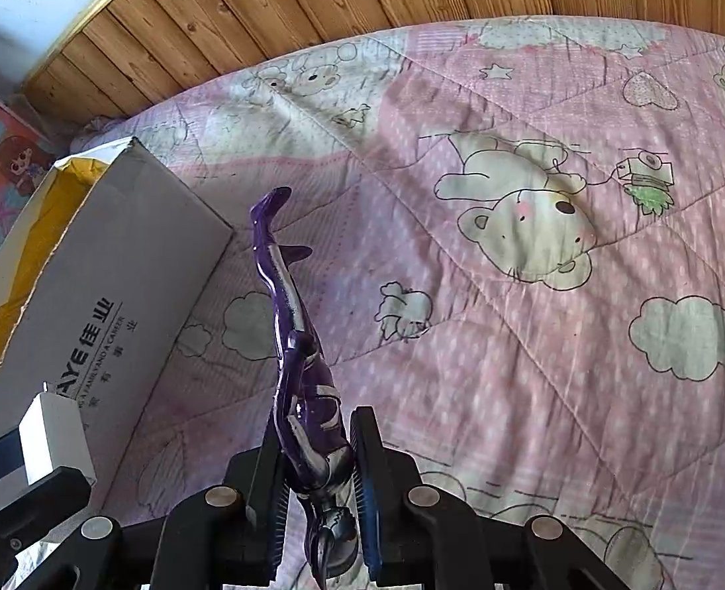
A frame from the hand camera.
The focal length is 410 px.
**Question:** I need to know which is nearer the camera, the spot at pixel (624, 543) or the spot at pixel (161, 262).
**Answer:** spot at pixel (624, 543)

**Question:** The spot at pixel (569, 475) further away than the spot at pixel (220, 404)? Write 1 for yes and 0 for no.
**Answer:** 0

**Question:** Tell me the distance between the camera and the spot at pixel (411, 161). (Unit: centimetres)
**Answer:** 27.7

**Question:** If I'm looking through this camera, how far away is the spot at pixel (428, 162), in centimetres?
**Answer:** 27.0

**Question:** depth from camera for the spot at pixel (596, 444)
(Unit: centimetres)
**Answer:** 15.3

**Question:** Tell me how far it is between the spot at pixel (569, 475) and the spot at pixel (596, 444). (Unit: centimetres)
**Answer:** 1.9

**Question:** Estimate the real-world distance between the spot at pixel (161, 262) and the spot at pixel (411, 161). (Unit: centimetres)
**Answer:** 19.1

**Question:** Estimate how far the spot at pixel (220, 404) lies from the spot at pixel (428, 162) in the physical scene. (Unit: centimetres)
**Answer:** 21.4

